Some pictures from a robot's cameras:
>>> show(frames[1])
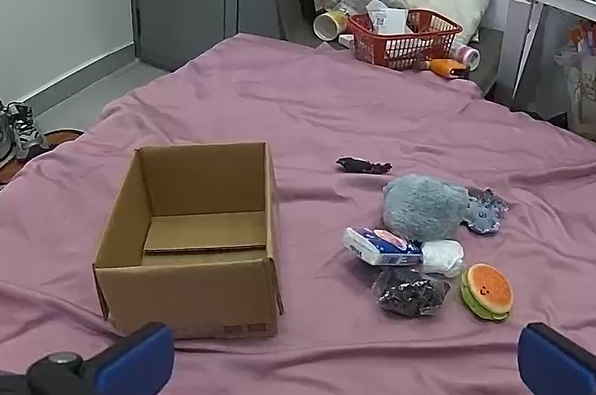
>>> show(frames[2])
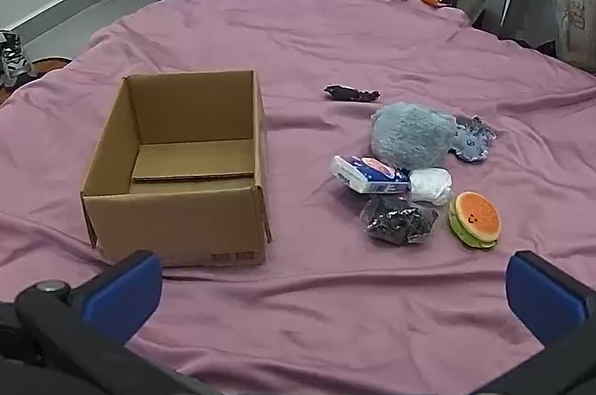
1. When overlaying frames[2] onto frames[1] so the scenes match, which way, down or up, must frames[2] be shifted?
down
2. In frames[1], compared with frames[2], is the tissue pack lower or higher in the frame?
lower
